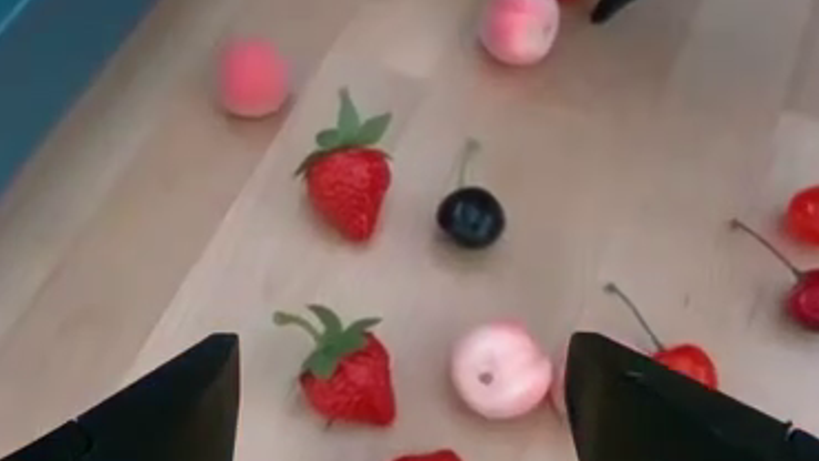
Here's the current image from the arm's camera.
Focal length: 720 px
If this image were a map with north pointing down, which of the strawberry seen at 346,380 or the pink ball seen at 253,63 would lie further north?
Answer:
The strawberry
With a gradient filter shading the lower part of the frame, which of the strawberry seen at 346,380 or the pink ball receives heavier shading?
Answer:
The strawberry
